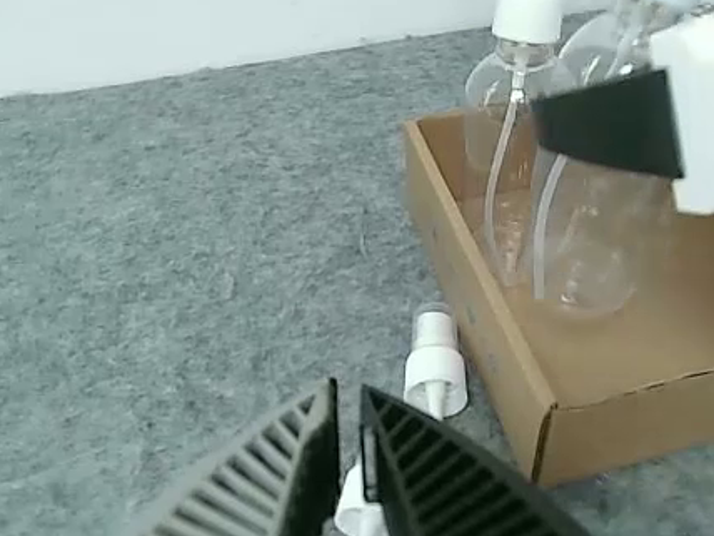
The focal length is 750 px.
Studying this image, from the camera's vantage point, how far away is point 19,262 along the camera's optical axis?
0.414 metres

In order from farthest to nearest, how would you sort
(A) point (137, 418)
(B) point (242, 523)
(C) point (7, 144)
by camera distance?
(C) point (7, 144) > (A) point (137, 418) > (B) point (242, 523)

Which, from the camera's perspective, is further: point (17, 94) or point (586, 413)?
point (17, 94)

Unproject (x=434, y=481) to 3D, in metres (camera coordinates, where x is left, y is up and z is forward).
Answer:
(-0.011, -0.030, 0.103)

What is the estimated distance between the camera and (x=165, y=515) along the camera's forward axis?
9.6 centimetres

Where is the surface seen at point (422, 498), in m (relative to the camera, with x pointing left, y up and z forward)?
(-0.009, -0.031, 0.101)

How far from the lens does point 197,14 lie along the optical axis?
0.531 meters

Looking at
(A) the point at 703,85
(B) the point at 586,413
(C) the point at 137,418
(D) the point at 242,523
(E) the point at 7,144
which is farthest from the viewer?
(E) the point at 7,144

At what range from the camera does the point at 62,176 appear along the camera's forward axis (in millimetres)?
455

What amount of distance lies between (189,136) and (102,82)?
0.121m

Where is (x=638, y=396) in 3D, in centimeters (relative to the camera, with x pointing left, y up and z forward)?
(-9.5, -4.4, 24.9)

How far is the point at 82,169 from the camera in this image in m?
0.458

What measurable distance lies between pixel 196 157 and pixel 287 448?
368 mm

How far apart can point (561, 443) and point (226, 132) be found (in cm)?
29.7

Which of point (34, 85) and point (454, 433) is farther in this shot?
point (34, 85)

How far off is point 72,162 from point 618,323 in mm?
324

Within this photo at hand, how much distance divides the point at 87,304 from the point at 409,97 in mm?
229

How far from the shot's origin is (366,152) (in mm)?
447

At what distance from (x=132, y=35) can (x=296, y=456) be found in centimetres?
48.6

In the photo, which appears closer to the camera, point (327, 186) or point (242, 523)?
point (242, 523)

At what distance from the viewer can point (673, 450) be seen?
0.285 meters

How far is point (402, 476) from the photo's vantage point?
106 mm

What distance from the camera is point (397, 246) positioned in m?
0.394
